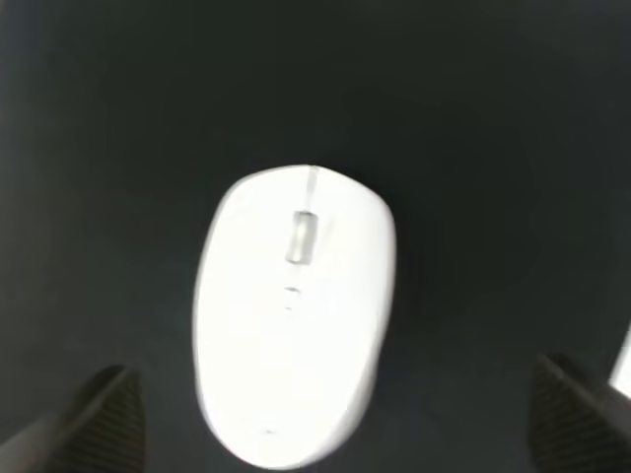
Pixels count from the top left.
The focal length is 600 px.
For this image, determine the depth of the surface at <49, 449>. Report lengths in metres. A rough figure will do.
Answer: Depth: 0.09 metres.
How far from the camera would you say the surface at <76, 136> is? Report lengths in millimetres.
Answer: It's 214 millimetres away.
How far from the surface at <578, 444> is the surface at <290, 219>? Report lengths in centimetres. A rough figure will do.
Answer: My estimate is 12 centimetres.
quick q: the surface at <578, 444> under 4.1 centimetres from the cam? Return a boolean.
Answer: False
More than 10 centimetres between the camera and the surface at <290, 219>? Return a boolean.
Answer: True
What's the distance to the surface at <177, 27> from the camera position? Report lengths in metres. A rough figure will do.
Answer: Looks like 0.21 metres.
